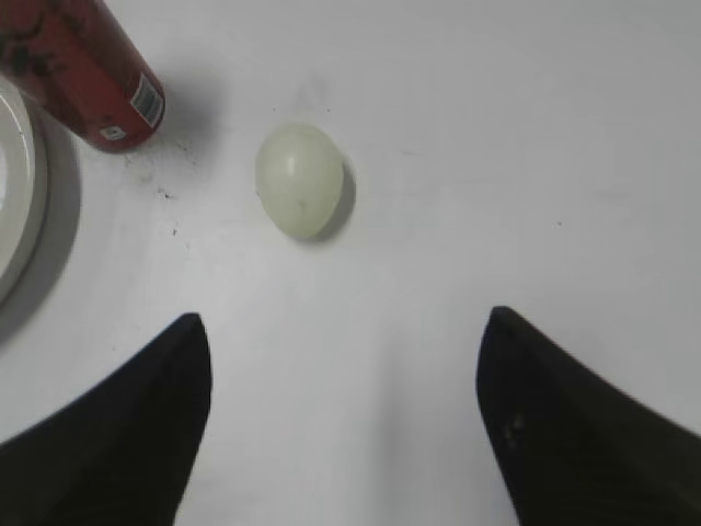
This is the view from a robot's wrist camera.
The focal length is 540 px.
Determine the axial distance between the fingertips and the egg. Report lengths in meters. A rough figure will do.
About 0.16 meters.

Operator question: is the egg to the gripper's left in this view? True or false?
true

